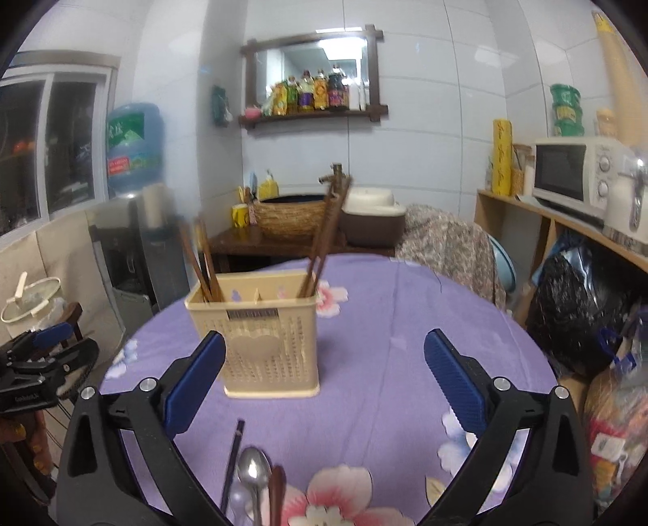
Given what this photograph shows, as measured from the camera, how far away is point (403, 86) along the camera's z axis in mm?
983

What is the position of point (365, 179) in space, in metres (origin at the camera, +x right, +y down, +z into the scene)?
(0.203, -0.410, 1.202)

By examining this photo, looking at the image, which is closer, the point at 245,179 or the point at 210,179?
the point at 210,179

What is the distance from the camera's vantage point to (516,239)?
97.1 centimetres

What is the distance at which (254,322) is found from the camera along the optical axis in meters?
0.24

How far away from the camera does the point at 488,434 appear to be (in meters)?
0.04

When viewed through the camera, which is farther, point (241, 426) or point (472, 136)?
point (472, 136)

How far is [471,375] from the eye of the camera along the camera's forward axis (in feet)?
0.22

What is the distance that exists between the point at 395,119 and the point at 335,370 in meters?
1.17

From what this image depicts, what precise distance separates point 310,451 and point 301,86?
1.33m

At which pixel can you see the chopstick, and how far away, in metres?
(233, 461), 0.195 metres

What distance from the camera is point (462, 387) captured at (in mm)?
67

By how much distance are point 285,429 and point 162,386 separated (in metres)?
0.25

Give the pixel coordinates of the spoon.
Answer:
(253, 471)

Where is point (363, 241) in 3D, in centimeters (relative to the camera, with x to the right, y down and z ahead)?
(13.1, -6.5, 83.2)

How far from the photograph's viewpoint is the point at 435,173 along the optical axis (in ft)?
3.69

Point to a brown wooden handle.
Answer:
(278, 491)

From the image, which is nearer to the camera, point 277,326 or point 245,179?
point 277,326

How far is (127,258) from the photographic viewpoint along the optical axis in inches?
32.22

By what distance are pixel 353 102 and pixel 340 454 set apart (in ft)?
4.07
